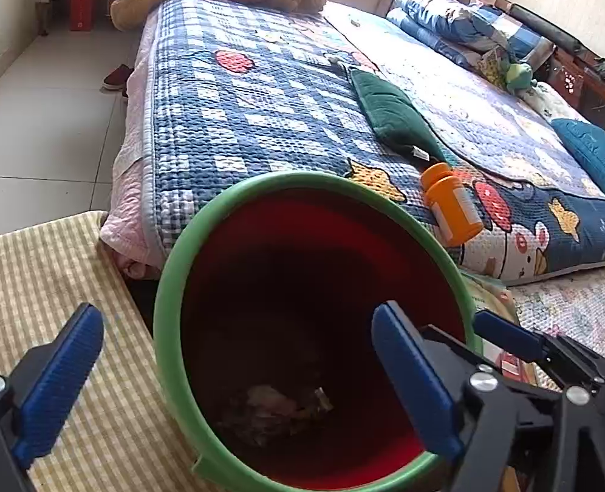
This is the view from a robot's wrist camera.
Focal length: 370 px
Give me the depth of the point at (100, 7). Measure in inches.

Around 64.0 in.

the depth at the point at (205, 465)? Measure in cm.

Around 19.0 cm.

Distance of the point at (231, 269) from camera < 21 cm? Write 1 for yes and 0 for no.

0

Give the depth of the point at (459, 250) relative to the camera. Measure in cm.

Around 52.7 cm.

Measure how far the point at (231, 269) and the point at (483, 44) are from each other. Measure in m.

Around 1.805 m.

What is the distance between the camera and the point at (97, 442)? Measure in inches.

Around 8.5 in.

